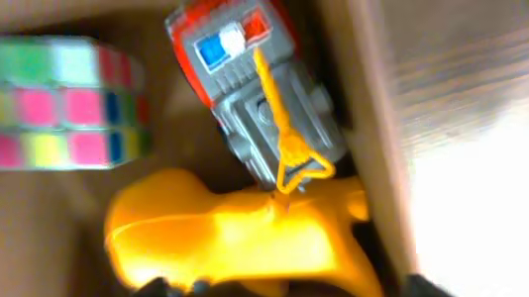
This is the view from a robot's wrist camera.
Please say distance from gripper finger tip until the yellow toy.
Close to 6.7 centimeters.
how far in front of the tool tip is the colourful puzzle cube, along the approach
Something like 7.3 centimeters.
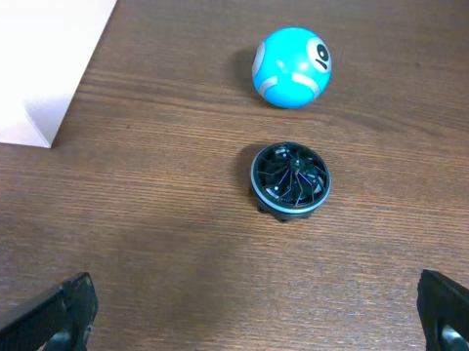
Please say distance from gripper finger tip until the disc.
Close to 11.6 centimeters.
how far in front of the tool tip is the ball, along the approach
Something like 16.3 centimeters.
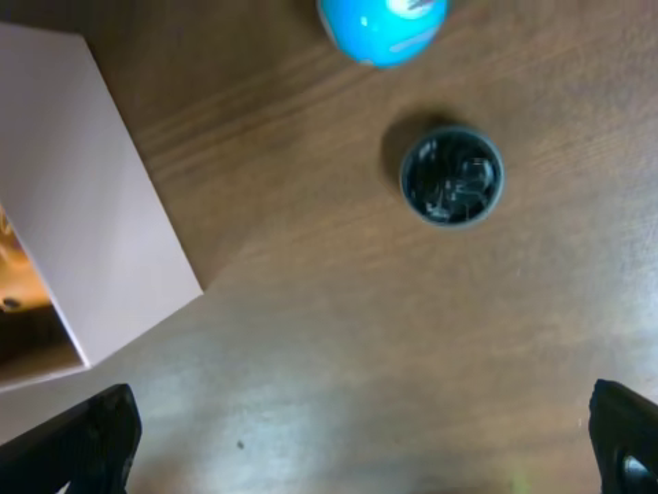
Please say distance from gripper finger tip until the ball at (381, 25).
Close to 16.2 centimeters.
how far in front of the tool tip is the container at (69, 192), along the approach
Something like 16.6 centimeters.
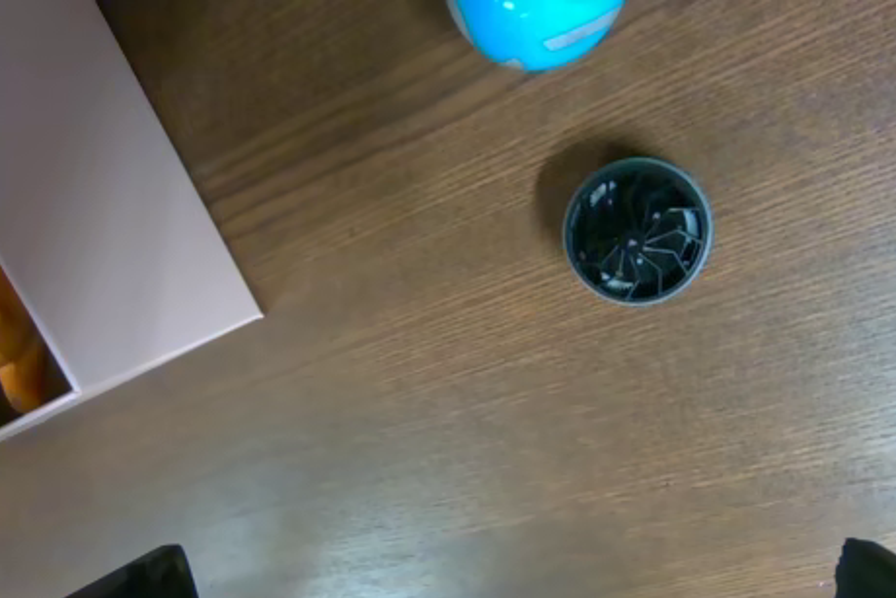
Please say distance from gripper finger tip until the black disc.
Close to 16.0 centimeters.
